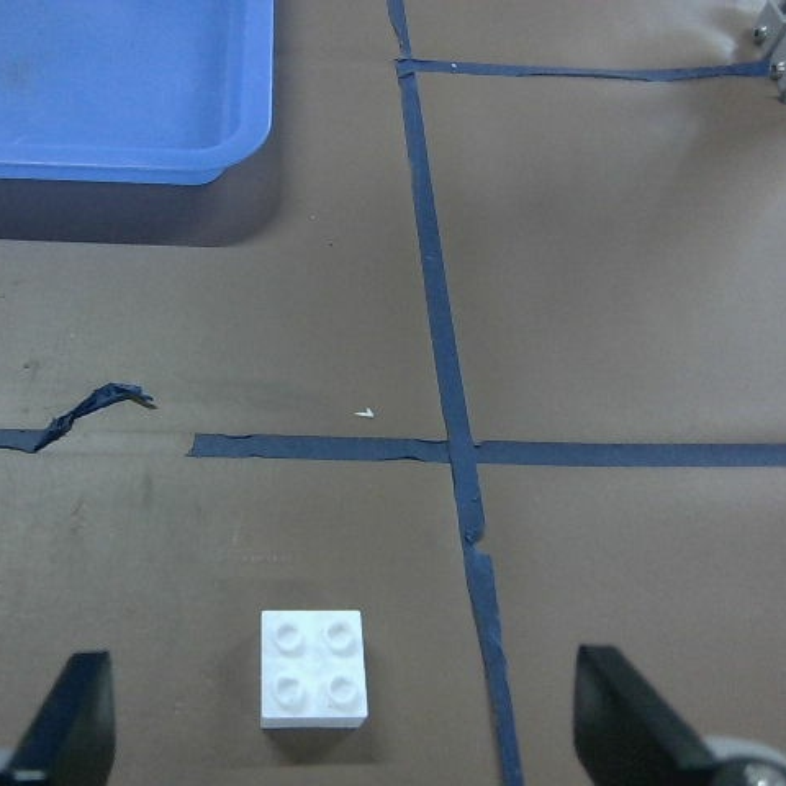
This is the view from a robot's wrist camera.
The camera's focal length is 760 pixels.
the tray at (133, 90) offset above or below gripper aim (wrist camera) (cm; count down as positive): -19.6
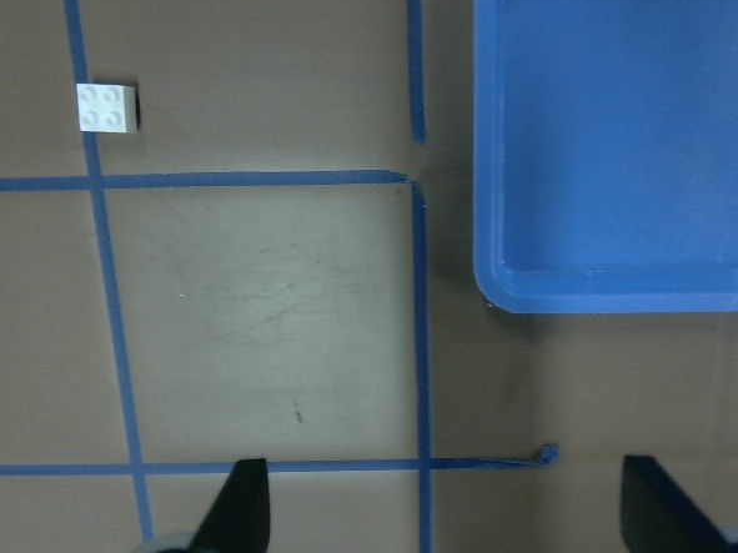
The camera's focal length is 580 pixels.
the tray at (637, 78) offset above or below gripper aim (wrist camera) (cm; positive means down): -15.3
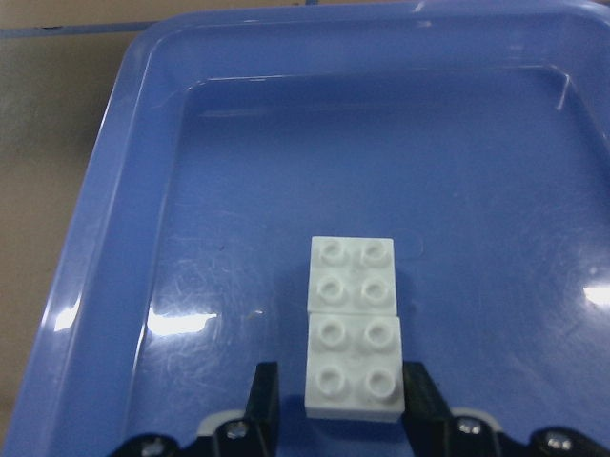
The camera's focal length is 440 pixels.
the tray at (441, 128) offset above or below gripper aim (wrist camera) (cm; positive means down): -10.4
